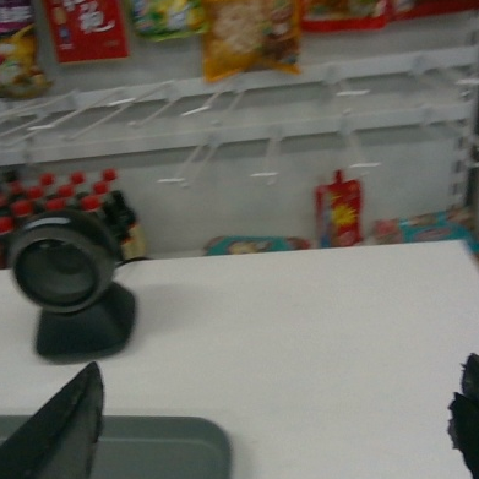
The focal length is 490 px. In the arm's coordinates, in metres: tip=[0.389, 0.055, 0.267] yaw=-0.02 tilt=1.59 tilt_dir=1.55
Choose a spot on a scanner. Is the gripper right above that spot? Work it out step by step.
Scanner: pixel (74, 282)
Spot straight below the gripper: below the picture
Gap right in the picture ≈ -0.175 m
Gap up in the picture ≈ 0.303 m
Picture right, in the arm's axes = (cos(yaw), sin(yaw)) = (cos(-0.02), sin(-0.02)) = (1.000, -0.020)
Picture up, in the arm's axes = (-sin(yaw), cos(yaw)) = (0.020, 1.000)
Move = gap right × picture right + gap up × picture up = -0.175 × (1.000, -0.020) + 0.303 × (0.020, 1.000) = (-0.169, 0.306) m
Target = tip + move = (0.389, 0.055) + (-0.169, 0.306) = (0.220, 0.361) m
Distance to move = √((-0.169)² + 0.306²) = 0.350 m
Lined up (within 0.02 m)? 0.350 ≥ 0.02, so no
